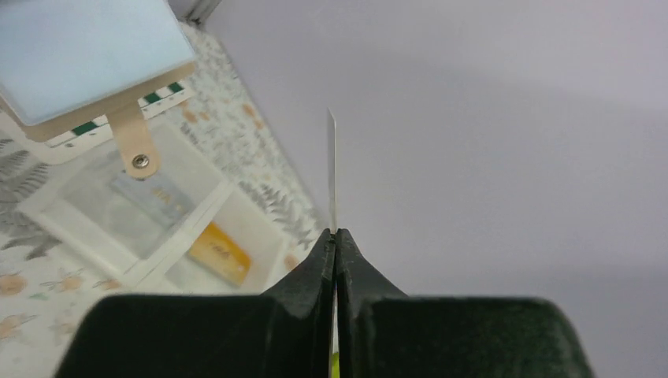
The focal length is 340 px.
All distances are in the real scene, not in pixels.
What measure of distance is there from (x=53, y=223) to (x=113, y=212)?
81mm

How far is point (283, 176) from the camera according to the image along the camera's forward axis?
0.739 meters

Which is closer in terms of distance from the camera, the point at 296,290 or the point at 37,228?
the point at 296,290

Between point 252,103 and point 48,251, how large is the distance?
0.563m

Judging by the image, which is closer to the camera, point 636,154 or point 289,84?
point 636,154

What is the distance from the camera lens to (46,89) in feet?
0.560

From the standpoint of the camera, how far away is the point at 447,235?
0.668 meters

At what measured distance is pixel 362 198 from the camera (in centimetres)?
73.6

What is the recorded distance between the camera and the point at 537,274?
60.8 cm

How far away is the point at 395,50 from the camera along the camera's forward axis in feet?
2.214

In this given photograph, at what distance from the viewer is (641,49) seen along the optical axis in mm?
513

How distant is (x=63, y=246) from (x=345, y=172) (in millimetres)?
516

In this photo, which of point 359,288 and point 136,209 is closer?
point 359,288

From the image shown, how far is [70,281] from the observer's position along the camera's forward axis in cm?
31.7

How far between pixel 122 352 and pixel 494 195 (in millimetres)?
671

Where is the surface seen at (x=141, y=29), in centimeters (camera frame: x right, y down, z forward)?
(-10.9, -9.1, 18.8)

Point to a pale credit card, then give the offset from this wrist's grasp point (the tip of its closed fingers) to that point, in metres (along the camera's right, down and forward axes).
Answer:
[154,197], offset (-0.232, -0.013, 0.281)

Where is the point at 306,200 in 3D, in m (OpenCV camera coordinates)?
(-0.069, 0.017, 0.756)
